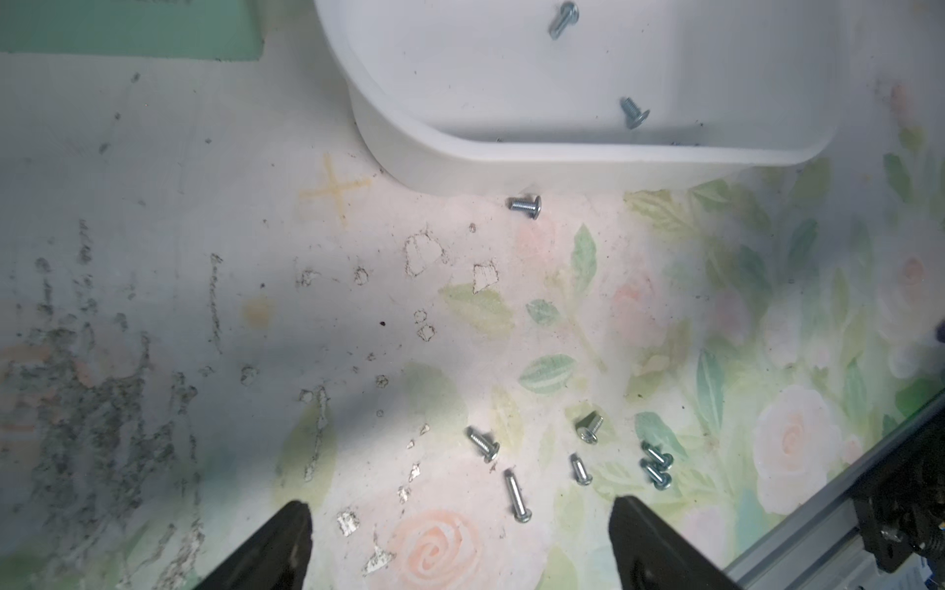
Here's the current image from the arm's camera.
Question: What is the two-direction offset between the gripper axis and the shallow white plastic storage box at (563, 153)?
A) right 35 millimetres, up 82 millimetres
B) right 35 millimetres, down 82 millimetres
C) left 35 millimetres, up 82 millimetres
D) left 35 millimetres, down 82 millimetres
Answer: A) right 35 millimetres, up 82 millimetres

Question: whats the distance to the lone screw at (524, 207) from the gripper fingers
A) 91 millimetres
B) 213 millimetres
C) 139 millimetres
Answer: C) 139 millimetres

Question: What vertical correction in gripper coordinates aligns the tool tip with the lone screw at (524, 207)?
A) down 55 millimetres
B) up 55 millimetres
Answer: B) up 55 millimetres

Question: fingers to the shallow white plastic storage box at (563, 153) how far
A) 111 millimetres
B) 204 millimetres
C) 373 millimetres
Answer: A) 111 millimetres

